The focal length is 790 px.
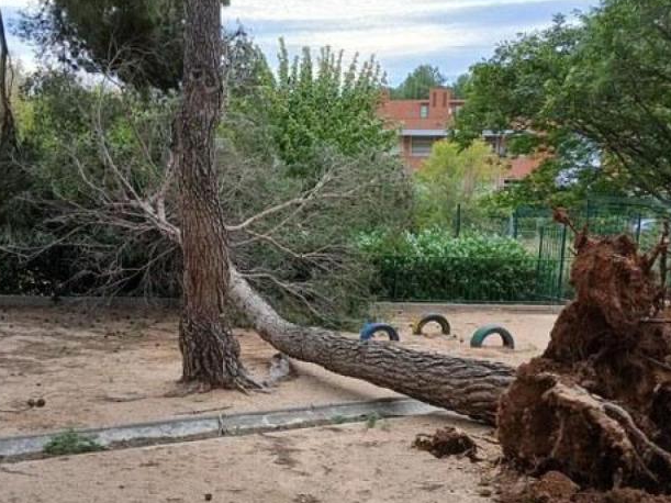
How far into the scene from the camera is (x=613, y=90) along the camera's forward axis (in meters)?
15.7

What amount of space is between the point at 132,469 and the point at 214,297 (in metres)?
2.36

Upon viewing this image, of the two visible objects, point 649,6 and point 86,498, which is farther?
point 649,6

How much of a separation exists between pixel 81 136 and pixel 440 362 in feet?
25.2

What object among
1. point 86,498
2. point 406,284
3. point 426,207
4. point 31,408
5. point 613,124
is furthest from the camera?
point 426,207

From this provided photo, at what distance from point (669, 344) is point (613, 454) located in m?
0.71

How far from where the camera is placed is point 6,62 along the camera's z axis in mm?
12814

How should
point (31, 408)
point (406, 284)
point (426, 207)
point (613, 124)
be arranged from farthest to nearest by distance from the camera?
1. point (426, 207)
2. point (613, 124)
3. point (406, 284)
4. point (31, 408)

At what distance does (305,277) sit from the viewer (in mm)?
11418

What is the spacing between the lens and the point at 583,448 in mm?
4393

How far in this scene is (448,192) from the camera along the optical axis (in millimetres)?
28126

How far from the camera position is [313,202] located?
35.3 feet

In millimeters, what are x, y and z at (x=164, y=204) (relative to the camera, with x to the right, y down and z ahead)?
(-2399, -653, 10903)

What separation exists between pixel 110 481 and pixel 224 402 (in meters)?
2.07

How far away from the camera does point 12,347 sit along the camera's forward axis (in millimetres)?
9068

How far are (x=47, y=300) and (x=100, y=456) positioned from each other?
8.61 m

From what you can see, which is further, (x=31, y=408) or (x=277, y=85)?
(x=277, y=85)

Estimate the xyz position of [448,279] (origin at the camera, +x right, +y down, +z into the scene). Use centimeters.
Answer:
(209, 52, 1473)

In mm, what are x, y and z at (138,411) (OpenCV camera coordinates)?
(-1535, 1247, 6036)

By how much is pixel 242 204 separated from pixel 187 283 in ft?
15.0

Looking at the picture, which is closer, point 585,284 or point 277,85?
point 585,284

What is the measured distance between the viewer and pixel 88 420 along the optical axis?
5.77 metres

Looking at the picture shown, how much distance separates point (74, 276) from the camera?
11954 millimetres
